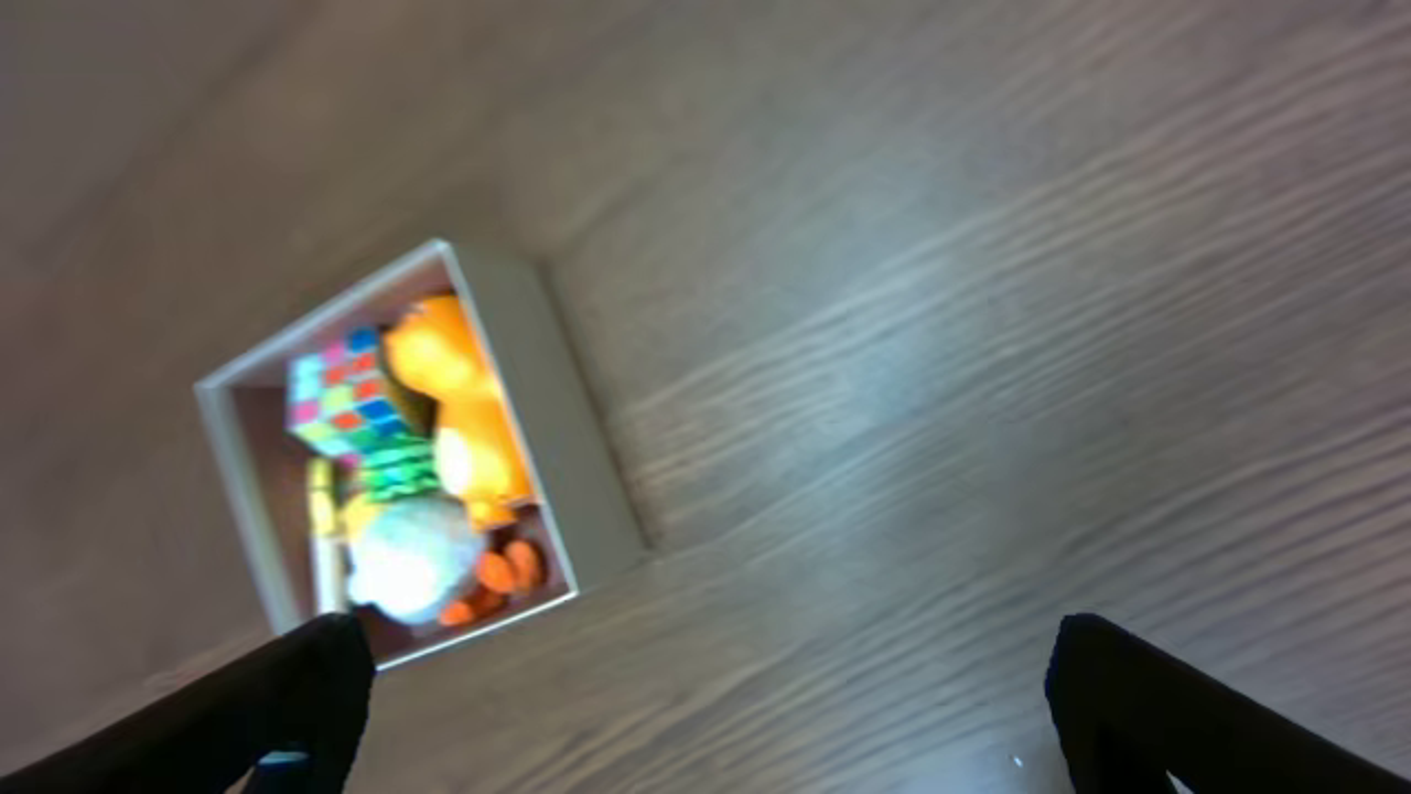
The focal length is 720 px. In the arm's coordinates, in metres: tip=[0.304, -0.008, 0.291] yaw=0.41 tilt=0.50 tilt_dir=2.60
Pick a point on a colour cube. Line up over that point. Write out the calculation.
Colour cube: at (356, 409)
Spot straight below the gripper: (872, 446)
Error right in the image: about -0.280 m
Error up in the image: about 0.017 m
Image right, in the arm's axes = (cos(yaw), sin(yaw)) = (cos(0.41), sin(0.41)) = (0.917, 0.399)
Image up, in the arm's axes = (-sin(yaw), cos(yaw)) = (-0.399, 0.917)
Move = error right * image right + error up * image up = -0.280 * (0.917, 0.399) + 0.017 * (-0.399, 0.917) = (-0.264, -0.096) m
Goal = tip + move = (0.304, -0.008) + (-0.264, -0.096) = (0.040, -0.104) m
Length of the move = sqrt((-0.264)^2 + (-0.096)^2) = 0.281 m
Lined up before the move (within 0.02 m)? 0.281 >= 0.02, so no
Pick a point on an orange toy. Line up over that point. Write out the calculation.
Orange toy: at (437, 360)
Spot straight below the gripper: (872, 446)
Error right in the image: about -0.233 m
Error up in the image: about 0.045 m
Image right, in the arm's axes = (cos(yaw), sin(yaw)) = (cos(0.41), sin(0.41)) = (0.917, 0.399)
Image up, in the arm's axes = (-sin(yaw), cos(yaw)) = (-0.399, 0.917)
Move = error right * image right + error up * image up = -0.233 * (0.917, 0.399) + 0.045 * (-0.399, 0.917) = (-0.232, -0.052) m
Goal = tip + move = (0.304, -0.008) + (-0.232, -0.052) = (0.072, -0.060) m
Length of the move = sqrt((-0.232)^2 + (-0.052)^2) = 0.238 m
Lined up before the move (within 0.02 m)? 0.238 >= 0.02, so no
